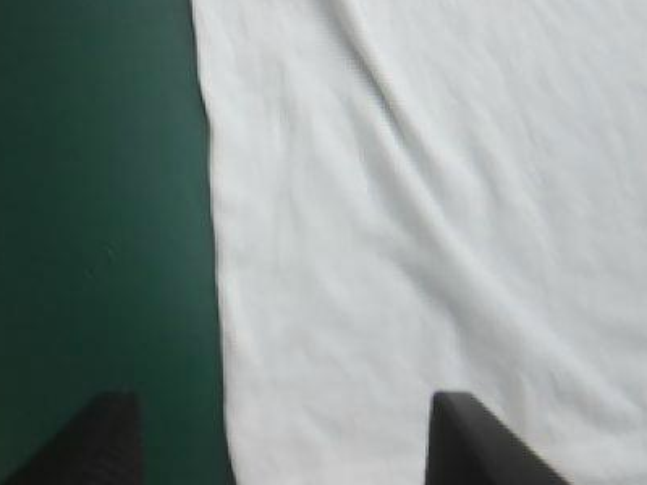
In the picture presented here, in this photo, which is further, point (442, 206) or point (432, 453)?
point (442, 206)

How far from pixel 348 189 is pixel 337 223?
1.6 cm

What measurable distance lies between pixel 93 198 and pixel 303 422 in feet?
0.43

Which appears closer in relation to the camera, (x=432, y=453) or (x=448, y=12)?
(x=432, y=453)

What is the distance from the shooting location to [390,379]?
13.58 inches

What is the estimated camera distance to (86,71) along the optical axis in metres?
0.34

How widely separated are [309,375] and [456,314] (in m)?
0.07

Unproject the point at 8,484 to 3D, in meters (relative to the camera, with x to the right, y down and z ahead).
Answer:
(-0.035, 0.027, 0.088)

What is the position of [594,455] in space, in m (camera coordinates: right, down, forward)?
(0.116, 0.092, 0.353)

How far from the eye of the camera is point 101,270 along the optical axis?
1.101 feet

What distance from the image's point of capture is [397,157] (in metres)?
0.36

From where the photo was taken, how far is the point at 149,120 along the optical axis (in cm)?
34.6

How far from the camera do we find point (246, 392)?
33.6 cm

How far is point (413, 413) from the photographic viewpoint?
34.5 cm

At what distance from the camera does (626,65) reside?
37.6 cm

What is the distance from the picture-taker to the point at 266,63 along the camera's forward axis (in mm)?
354

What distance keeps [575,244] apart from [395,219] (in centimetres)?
8.1

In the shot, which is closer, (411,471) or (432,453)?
(432,453)

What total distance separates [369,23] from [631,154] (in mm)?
133

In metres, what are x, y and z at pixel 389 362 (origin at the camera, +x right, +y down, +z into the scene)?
(0.028, 0.052, 0.346)

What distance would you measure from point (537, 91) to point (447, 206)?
0.07m
